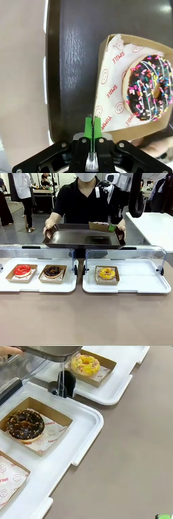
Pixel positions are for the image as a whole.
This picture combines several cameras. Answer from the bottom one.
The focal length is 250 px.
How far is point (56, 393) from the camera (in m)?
0.65
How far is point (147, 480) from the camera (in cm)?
57.3
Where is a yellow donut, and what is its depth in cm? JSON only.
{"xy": [85, 364], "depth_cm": 76.6}
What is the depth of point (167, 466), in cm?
60.1
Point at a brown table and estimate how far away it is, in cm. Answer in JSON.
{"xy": [119, 491], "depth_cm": 55.1}
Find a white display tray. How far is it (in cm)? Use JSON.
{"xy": [71, 446], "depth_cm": 59.9}
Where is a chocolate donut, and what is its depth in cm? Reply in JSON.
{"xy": [25, 425], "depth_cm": 59.7}
